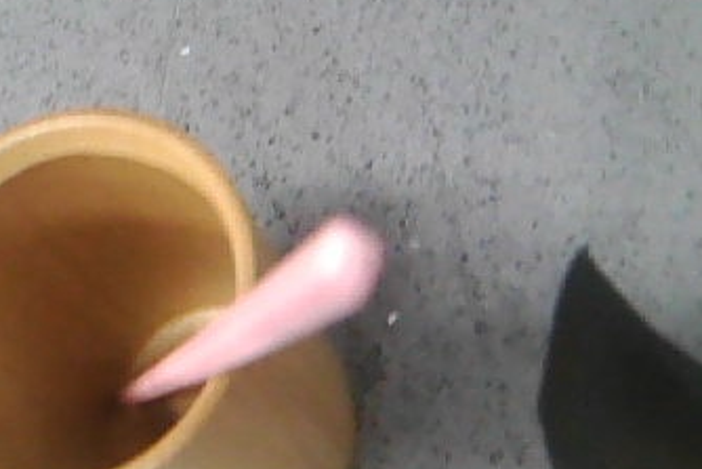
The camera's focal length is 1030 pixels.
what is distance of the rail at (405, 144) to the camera I can't see the rail here.
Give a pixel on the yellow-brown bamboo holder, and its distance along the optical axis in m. (116, 333), 0.300 m
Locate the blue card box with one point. I can't spot any blue card box.
